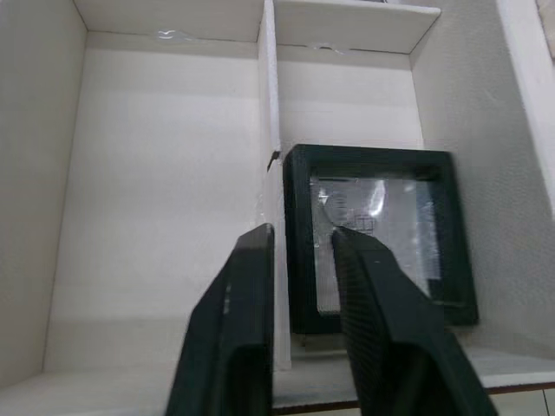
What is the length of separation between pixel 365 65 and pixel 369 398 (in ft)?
0.477

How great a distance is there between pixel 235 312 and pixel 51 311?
0.092 metres

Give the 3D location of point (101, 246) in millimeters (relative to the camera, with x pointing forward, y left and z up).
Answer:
(126, 65, -14)

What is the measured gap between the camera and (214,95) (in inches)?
5.79

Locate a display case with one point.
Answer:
(376,234)

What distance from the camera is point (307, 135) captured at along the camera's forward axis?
0.147m

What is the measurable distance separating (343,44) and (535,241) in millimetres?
113

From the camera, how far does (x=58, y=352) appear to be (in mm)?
116

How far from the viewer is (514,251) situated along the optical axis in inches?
4.47

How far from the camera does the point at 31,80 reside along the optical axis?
0.108 m

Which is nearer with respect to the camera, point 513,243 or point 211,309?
point 211,309

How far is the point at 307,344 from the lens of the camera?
12.1 centimetres

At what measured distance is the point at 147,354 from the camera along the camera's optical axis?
121 millimetres

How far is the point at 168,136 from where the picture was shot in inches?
5.48

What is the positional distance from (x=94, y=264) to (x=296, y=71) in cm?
11.6

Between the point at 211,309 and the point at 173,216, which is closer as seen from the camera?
the point at 211,309

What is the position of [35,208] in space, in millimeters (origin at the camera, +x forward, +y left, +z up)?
(111, 79, 0)
